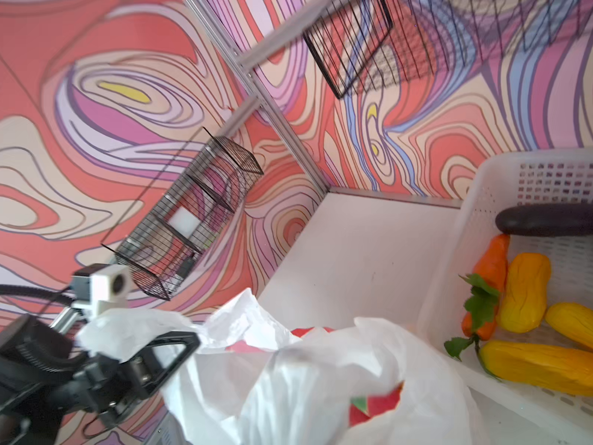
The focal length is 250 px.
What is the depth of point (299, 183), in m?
0.88
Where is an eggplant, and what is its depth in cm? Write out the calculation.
Pixel: (538, 220)
Edge pixels: (575, 203), (575, 235)
Apparent size = 235 - 203 = 32 px
True size ≈ 4.7 cm
Distance = focal length × true size / apparent size = 250 × 4.7 / 32 = 36.7 cm
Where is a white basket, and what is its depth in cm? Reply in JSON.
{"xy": [516, 189], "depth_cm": 43.9}
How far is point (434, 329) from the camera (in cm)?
36.2
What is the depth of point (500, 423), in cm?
33.1
